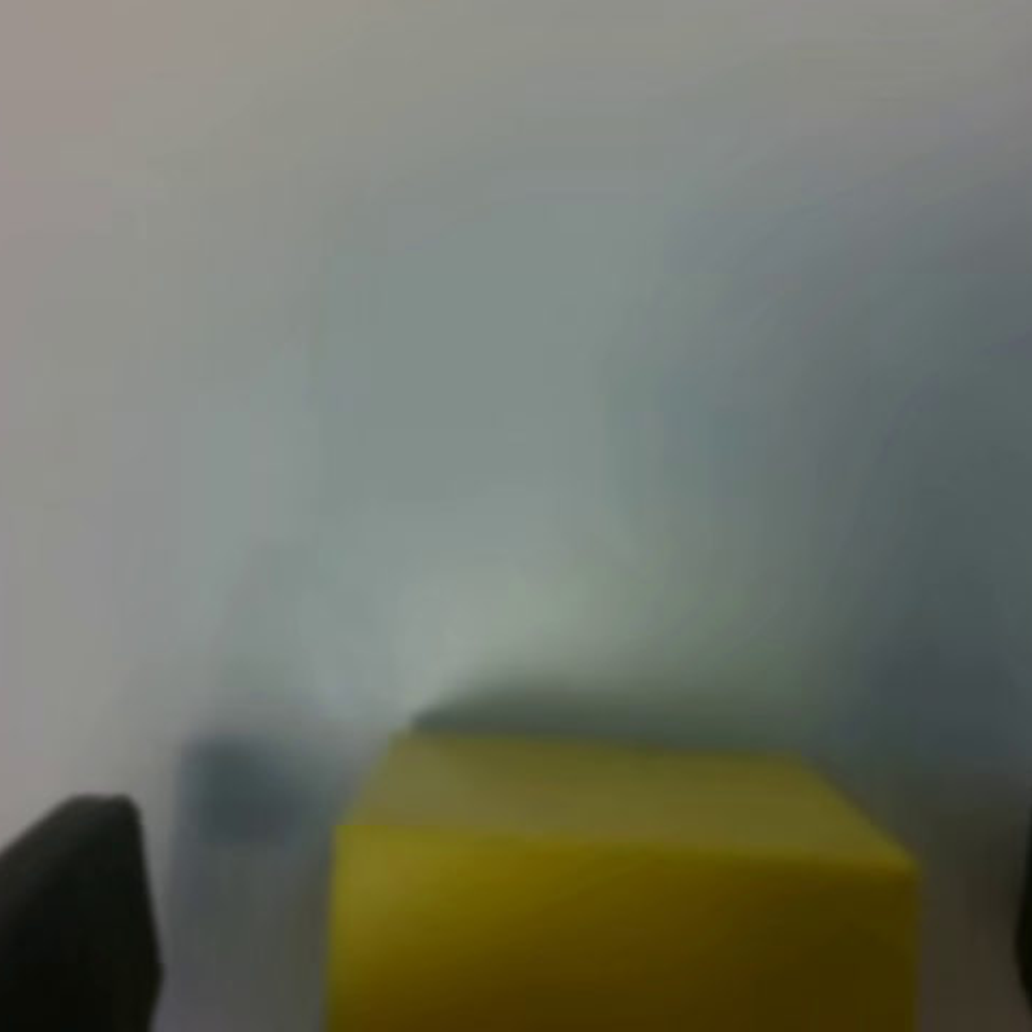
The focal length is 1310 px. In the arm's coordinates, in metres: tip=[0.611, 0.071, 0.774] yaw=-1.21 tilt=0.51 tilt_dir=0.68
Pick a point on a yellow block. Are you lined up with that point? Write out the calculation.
Yellow block: pixel (533, 886)
Where the gripper would land: (557, 843)
Offset right in the image: about 0.002 m
Offset up in the image: about 0.002 m
Image right, in the arm's axes = (cos(yaw), sin(yaw)) = (cos(-1.21), sin(-1.21)) = (0.353, -0.936)
Image up, in the arm's axes = (-sin(yaw), cos(yaw)) = (0.936, 0.353)
Move = offset right * image right + offset up * image up = 0.002 * (0.353, -0.936) + 0.002 * (0.936, 0.353) = (0.003, -0.001) m
Target = tip + move = (0.611, 0.071) + (0.003, -0.001) = (0.614, 0.070) m
Distance to move = sqrt(0.003^2 + (-0.001)^2) = 0.003 m
Lined up (within 0.02 m)? 0.003 < 0.02, so yes
